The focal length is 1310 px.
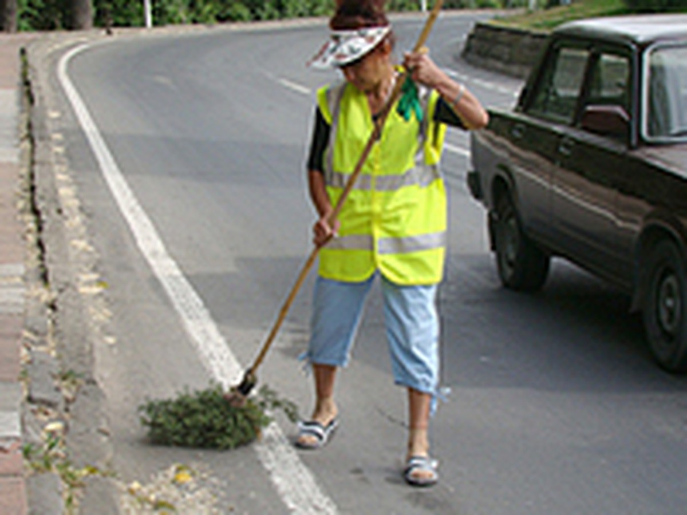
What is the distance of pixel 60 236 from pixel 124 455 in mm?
4555

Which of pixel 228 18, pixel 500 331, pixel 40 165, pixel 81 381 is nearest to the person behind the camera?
pixel 81 381

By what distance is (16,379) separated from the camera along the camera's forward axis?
6.12 m

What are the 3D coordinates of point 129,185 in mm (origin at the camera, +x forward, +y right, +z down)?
(12227, -2006, -672)

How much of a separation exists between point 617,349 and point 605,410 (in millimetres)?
1075

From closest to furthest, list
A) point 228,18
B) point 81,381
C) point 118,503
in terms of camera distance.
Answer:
point 118,503 < point 81,381 < point 228,18

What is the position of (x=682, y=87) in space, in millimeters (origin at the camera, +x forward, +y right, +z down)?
(6938, 1800, -904)

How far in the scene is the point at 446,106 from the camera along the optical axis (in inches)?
193

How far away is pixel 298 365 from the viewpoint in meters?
6.73

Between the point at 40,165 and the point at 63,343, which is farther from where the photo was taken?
the point at 40,165

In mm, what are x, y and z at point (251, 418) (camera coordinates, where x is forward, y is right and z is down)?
(5484, -388, 674)

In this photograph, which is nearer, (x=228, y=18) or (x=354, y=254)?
(x=354, y=254)

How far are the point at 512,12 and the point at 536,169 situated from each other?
4060 centimetres

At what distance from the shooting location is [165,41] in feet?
112

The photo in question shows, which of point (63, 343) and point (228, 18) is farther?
point (228, 18)

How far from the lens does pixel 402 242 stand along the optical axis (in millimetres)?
5070

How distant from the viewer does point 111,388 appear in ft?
20.7

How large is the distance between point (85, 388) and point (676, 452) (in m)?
2.69

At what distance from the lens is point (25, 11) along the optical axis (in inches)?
1626

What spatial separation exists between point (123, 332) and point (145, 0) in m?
33.4

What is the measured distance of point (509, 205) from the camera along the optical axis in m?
8.35

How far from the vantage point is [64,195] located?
1159 cm

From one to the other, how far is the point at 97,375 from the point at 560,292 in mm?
3247
